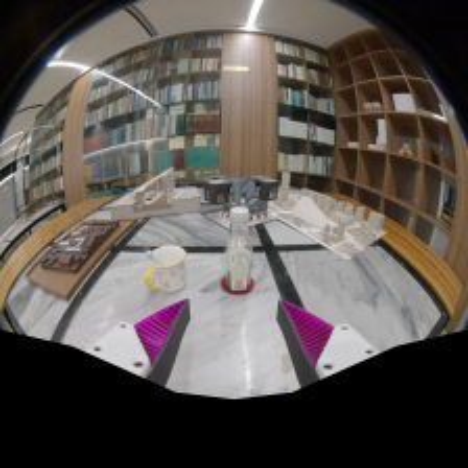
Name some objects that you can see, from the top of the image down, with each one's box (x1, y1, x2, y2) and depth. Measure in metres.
- bookshelf: [276, 38, 336, 190]; 1.924 m
- wooden cube shelf: [336, 88, 357, 115]; 1.786 m
- wooden cube shelf: [334, 148, 357, 182]; 2.256 m
- wooden cube shelf: [357, 150, 387, 192]; 1.774 m
- white architectural model: [109, 169, 201, 219]; 0.966 m
- white architectural model: [270, 171, 384, 259]; 0.935 m
- black box: [255, 178, 278, 201]; 0.816 m
- black box: [205, 180, 232, 205]; 0.821 m
- wooden cube shelf: [357, 188, 382, 211]; 1.994 m
- clear glass bottle: [226, 234, 253, 292]; 0.408 m
- white mug: [144, 247, 186, 292]; 0.402 m

